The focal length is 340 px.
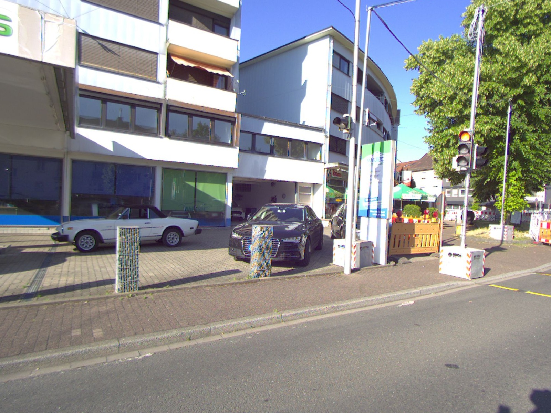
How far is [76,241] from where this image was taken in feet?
30.7

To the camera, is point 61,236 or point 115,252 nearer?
point 115,252

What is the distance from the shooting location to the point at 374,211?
28.5 ft

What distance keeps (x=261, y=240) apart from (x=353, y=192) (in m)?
2.83

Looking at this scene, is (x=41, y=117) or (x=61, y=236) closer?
(x=61, y=236)

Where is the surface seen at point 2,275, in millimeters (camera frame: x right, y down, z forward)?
(-4978, 1217, 6367)

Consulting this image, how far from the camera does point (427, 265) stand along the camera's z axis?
876 centimetres

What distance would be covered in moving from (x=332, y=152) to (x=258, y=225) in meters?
16.8

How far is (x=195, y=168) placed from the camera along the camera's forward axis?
17.5 m

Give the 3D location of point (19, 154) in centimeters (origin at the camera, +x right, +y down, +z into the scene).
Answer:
(-1025, -199, 1395)

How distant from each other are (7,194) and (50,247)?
5.82 meters

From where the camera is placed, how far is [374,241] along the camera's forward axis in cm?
872

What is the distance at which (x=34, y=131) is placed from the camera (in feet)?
44.4

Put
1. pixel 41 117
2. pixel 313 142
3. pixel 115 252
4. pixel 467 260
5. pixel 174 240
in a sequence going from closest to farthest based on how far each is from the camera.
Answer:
pixel 115 252, pixel 467 260, pixel 174 240, pixel 41 117, pixel 313 142

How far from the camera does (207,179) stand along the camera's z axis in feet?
58.6

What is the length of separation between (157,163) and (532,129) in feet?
59.8

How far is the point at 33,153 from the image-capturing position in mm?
14070

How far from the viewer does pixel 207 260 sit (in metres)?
8.19

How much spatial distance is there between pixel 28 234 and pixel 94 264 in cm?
715

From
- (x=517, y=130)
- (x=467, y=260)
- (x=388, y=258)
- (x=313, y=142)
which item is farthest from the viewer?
(x=313, y=142)

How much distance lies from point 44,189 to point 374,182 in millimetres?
13405

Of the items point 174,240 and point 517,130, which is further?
point 517,130

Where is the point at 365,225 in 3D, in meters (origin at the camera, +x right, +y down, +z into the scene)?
(2.41, 0.48, 8.98)
